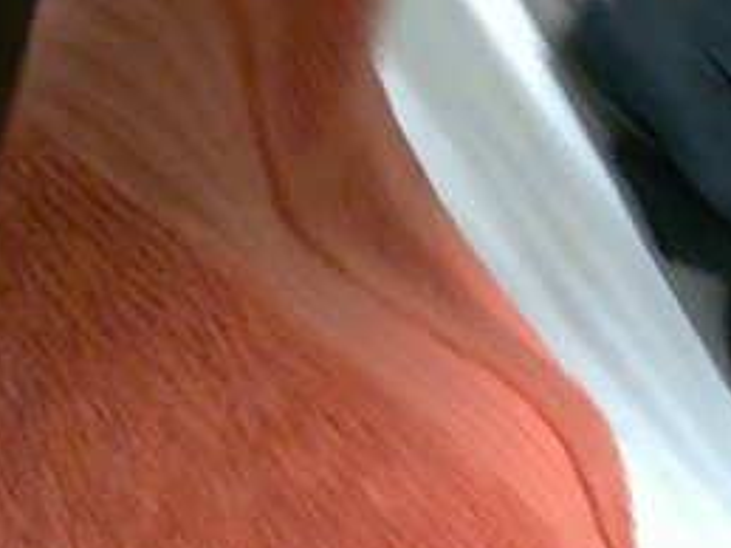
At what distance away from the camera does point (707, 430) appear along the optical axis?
1.394 ft

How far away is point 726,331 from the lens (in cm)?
48.7

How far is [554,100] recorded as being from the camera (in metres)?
0.40

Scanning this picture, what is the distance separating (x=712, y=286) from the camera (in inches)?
19.29

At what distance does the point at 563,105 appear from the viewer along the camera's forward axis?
0.41 metres

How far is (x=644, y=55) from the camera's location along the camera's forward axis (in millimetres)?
402

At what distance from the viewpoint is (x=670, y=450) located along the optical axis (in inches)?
15.13

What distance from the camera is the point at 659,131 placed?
407 mm
